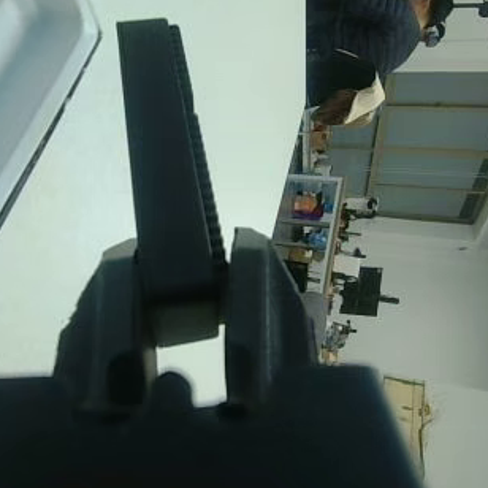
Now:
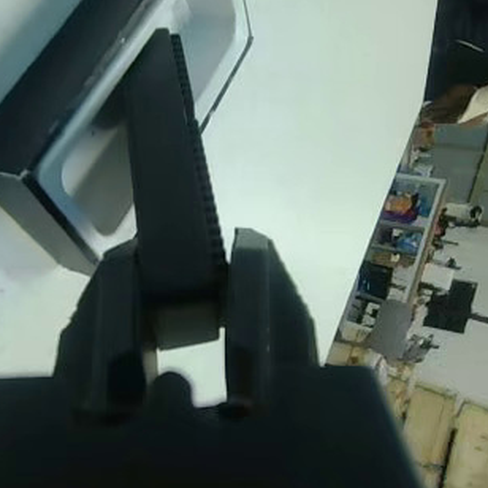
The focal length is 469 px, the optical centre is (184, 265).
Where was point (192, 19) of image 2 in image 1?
[41, 16]
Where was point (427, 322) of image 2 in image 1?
[343, 309]
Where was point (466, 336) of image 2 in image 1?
[379, 318]
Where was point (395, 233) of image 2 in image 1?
[306, 230]
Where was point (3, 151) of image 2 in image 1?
out of view
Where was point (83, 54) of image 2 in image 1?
out of view
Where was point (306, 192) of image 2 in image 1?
hidden
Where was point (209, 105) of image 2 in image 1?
[61, 92]
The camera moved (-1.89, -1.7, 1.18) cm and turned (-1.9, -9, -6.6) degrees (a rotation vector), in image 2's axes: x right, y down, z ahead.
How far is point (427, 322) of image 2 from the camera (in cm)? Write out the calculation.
In image 1: (343, 309)
Lens distortion: small
Corrected for the turn = (343, 309) rotated by (1.9, 9, 6.6) degrees = (424, 319)
Parallax in x = 424 - 427 = -3 px, too small to triangulate
Depth ≈ 478.2 cm
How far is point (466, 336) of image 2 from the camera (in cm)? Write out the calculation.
In image 1: (379, 318)
Lens distortion: small
Corrected for the turn = (379, 318) rotated by (1.9, 9, 6.6) degrees = (464, 334)
Parallax in x = 464 - 466 = -2 px, too small to triangulate
Depth ≈ 478.1 cm
